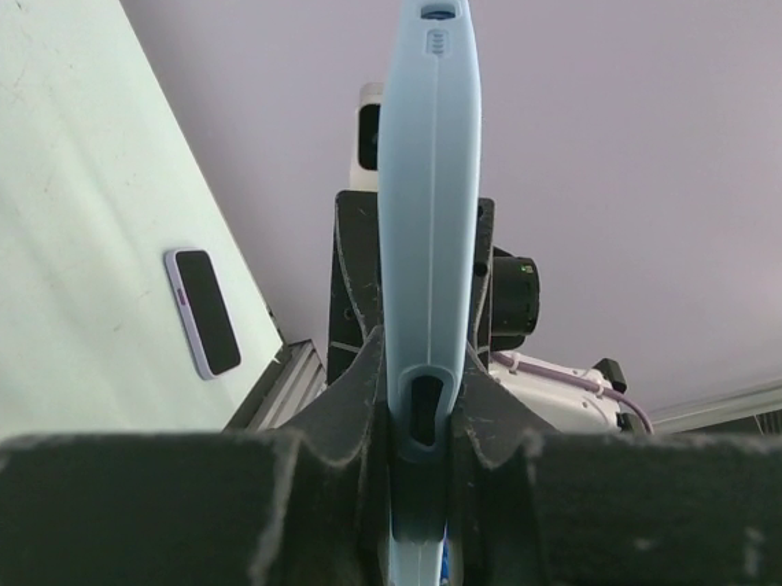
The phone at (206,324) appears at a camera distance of 0.608m.
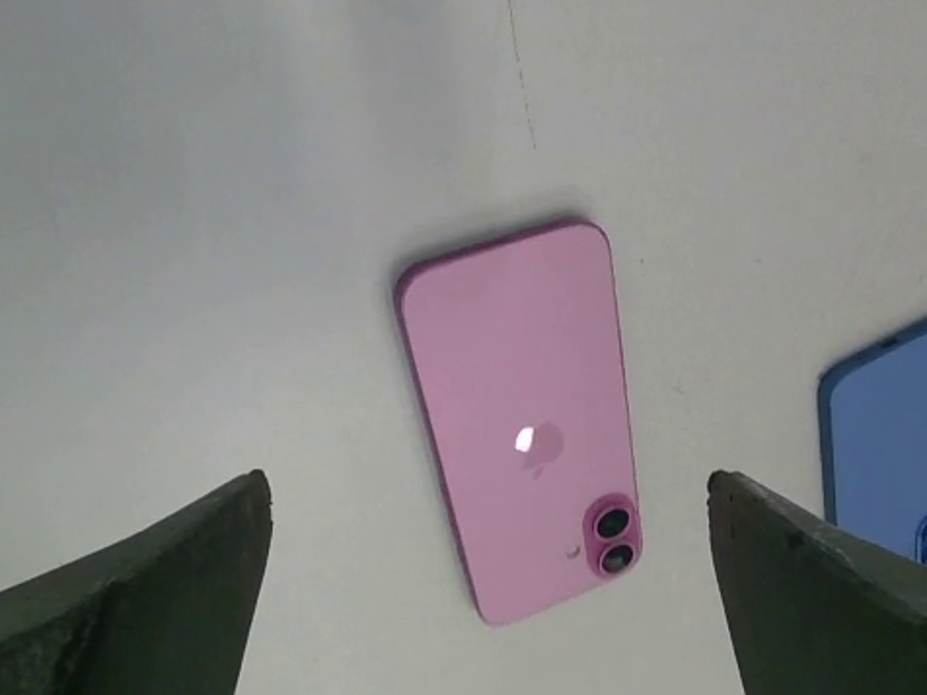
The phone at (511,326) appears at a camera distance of 0.242m.
